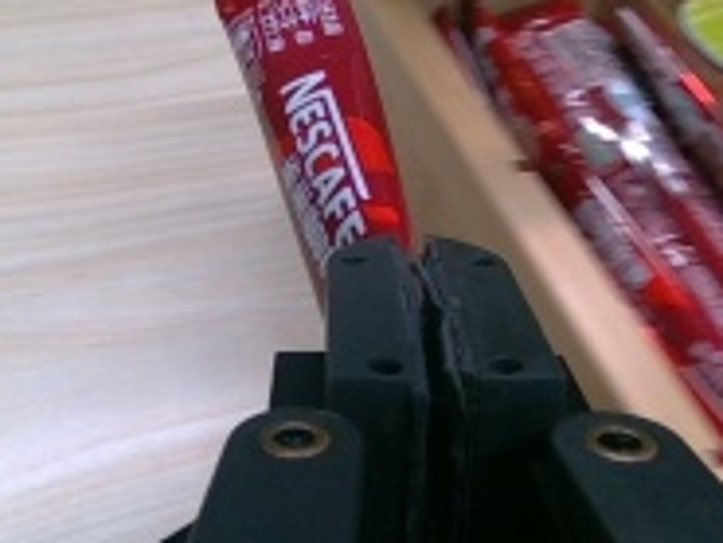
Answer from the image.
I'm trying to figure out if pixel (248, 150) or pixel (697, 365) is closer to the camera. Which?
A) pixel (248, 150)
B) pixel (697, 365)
B) pixel (697, 365)
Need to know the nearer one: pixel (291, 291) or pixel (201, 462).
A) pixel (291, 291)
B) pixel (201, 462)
B) pixel (201, 462)
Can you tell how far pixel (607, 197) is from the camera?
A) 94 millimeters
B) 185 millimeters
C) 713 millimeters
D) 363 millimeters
B) 185 millimeters
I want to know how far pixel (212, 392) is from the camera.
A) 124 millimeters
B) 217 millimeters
B) 217 millimeters
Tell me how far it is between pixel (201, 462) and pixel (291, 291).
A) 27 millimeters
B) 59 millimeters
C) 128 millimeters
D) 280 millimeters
B) 59 millimeters
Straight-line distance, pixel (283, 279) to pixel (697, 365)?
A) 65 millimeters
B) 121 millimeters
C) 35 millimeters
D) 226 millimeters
B) 121 millimeters
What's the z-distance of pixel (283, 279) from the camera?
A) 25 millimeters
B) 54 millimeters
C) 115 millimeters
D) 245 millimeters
D) 245 millimeters
